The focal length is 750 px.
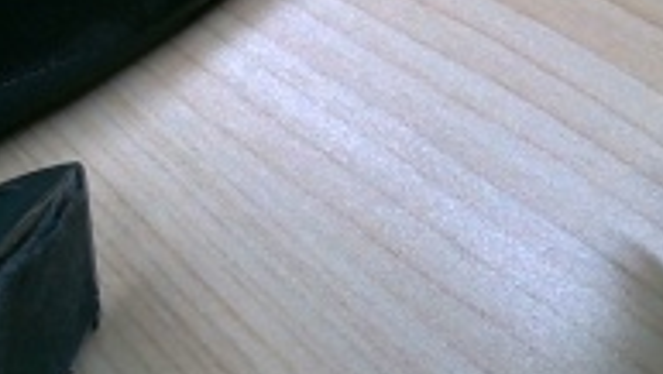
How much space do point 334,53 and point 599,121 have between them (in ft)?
0.143

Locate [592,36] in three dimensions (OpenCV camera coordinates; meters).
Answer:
(0.044, -0.026, 0.125)

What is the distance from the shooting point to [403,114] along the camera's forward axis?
0.117 m

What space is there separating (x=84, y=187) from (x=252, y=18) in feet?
0.163

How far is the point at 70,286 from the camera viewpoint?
8.2cm

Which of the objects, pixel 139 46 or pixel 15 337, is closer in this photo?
pixel 15 337

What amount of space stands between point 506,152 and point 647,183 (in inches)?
0.84

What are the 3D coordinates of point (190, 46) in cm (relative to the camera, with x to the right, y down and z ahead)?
(-2.3, -2.3, 12.3)

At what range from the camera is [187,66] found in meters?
0.121

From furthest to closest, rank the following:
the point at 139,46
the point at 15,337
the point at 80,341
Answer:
the point at 139,46, the point at 80,341, the point at 15,337

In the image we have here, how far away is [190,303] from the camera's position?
0.104 meters

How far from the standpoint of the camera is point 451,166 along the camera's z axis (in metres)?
0.114

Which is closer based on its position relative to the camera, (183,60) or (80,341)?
(80,341)

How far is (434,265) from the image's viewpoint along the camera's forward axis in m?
0.107

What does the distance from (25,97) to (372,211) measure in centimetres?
5.5

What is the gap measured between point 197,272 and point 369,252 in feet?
0.080

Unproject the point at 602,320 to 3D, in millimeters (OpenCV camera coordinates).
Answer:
(37, 18, 104)

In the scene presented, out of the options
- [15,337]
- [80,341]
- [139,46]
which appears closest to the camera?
[15,337]

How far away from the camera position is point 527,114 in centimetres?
11.8

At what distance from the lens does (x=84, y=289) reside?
0.303ft

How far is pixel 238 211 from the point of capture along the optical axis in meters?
0.110
